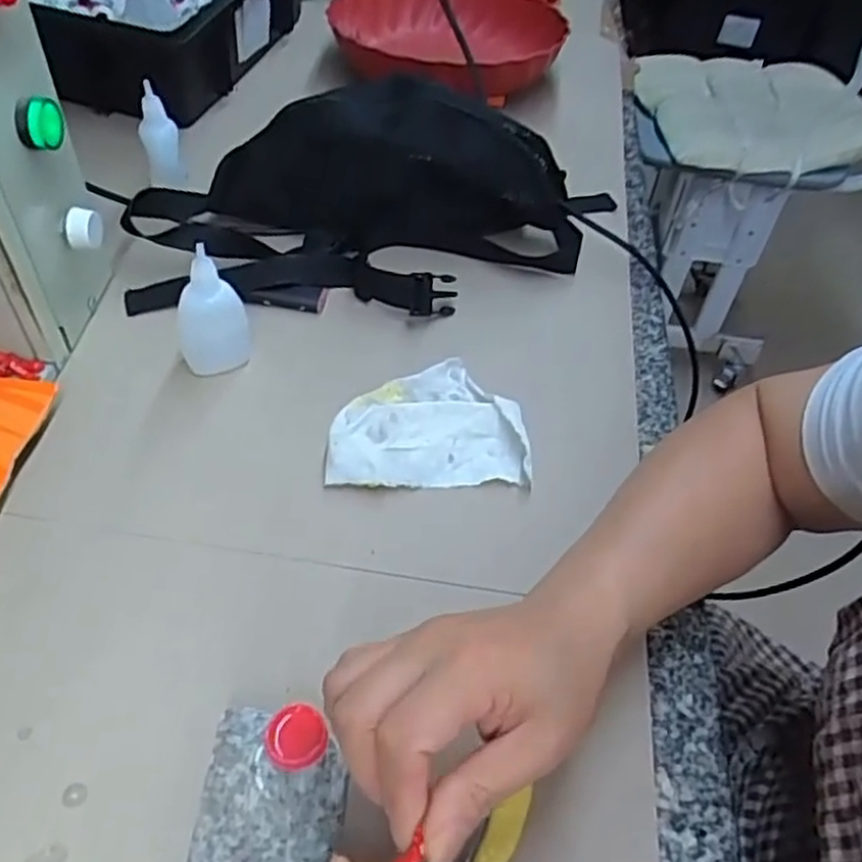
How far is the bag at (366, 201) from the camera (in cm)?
58.1
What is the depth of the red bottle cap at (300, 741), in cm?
33.5
